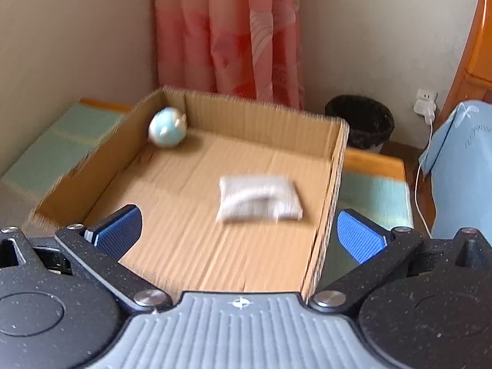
How long would the pouch near 259,198 be if I held it up to a ruler? approximately 0.084 m
Give me the depth of the pouch near 259,198. approximately 0.309 m
